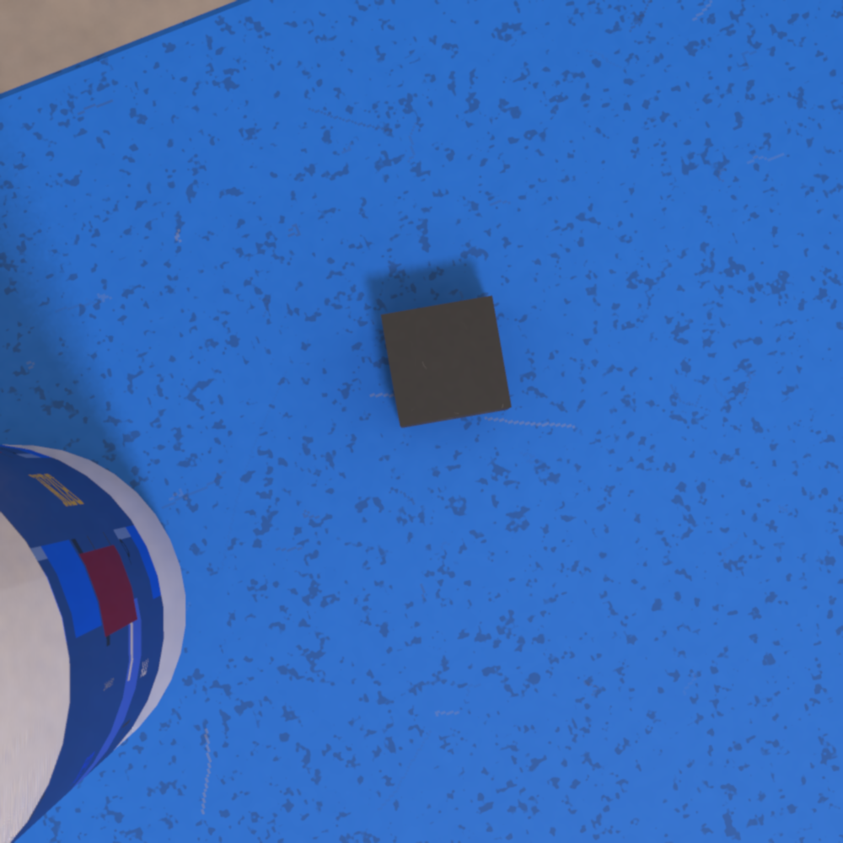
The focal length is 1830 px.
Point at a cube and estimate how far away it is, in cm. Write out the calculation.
Position in the image: (446, 362)
Endpoints: (436, 305), (456, 418)
Span in the image = √((456 − 436)² + (418 − 305)²) = 115 px
Real span ≈ 2.9 cm
Distance from the camera = focal length × real span / span in the image = 1830 × 2.9 / 115 = 46.1 cm
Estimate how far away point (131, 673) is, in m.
0.400
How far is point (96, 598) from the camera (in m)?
0.366
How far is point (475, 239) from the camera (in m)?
0.487
